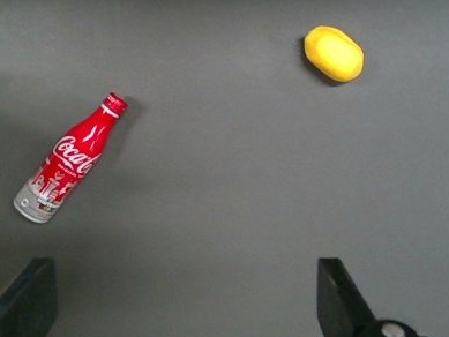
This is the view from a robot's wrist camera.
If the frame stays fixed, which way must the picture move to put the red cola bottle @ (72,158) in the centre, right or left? Right.
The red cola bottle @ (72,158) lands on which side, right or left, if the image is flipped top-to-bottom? Left.
